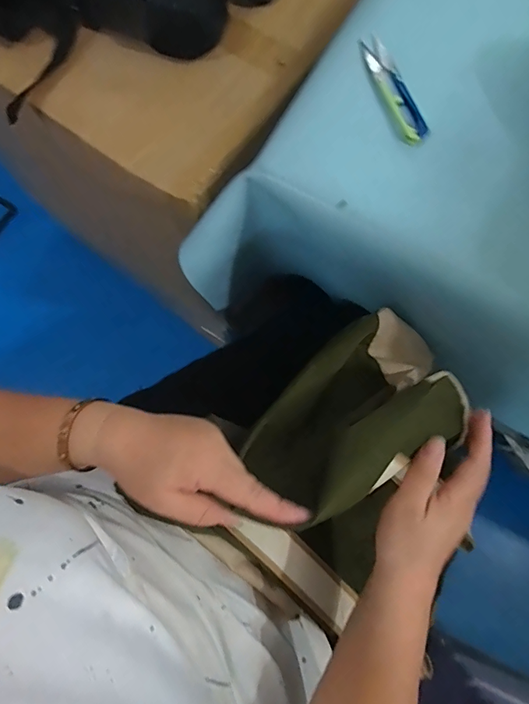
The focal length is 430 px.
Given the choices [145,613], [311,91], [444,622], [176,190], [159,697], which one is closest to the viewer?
[159,697]

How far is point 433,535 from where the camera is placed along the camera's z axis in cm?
31.0

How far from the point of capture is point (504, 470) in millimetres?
1145

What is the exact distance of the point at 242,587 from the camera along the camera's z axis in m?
0.374

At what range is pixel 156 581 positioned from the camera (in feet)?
1.078

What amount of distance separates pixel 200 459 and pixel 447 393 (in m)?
0.195

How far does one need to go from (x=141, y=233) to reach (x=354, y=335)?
1.561 feet

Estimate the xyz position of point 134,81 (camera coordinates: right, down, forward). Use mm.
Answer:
(-141, -294, 462)

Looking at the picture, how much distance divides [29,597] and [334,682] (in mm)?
239

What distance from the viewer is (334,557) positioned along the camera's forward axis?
0.453 m

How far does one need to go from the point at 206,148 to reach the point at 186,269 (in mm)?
127

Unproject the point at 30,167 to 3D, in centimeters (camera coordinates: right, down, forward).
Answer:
(-30.5, -24.1, 55.4)

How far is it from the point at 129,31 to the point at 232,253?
0.255m

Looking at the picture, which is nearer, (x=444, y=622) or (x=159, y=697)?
(x=159, y=697)

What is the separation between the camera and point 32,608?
21.0 cm

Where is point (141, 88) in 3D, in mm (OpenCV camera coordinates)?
(-134, -286, 462)

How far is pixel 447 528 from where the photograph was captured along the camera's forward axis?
0.311 m

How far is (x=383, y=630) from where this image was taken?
306mm

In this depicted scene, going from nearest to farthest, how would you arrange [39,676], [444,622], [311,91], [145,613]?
1. [39,676]
2. [145,613]
3. [311,91]
4. [444,622]

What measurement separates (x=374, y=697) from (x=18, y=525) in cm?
26.3

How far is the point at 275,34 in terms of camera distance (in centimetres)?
45.4

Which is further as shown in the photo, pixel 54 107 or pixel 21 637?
pixel 54 107
